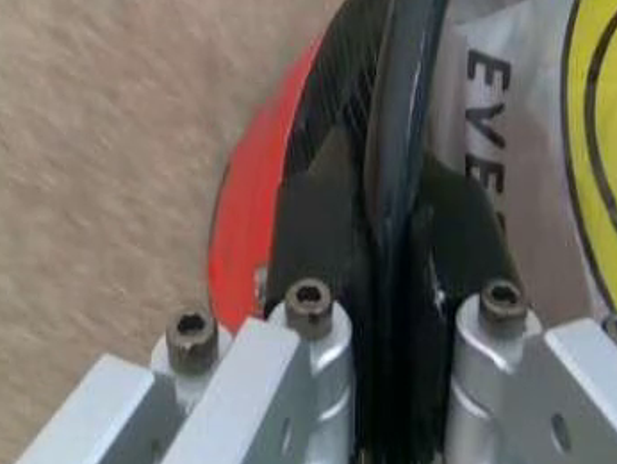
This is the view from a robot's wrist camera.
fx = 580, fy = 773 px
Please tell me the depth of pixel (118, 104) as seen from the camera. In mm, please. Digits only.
329
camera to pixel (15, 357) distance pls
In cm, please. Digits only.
31.3
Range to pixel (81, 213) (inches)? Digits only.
12.7
